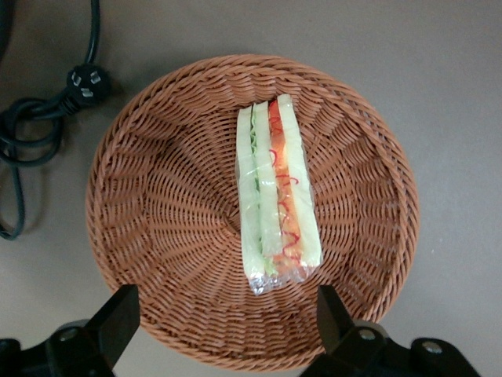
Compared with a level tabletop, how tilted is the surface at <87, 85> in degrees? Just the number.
39
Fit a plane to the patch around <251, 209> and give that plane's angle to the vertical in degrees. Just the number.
43
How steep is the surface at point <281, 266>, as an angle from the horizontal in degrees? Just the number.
6
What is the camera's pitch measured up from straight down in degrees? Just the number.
14
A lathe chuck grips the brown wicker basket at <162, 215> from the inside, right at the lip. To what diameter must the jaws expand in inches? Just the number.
10.7
